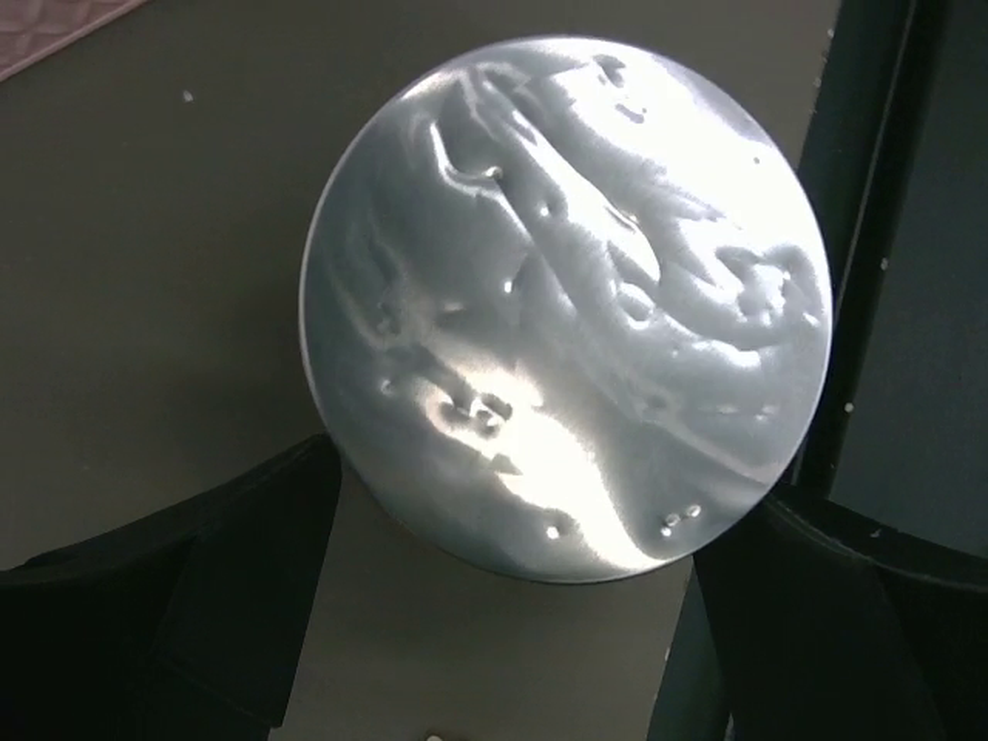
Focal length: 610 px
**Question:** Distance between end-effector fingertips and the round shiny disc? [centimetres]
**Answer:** The round shiny disc is 7.3 cm away.

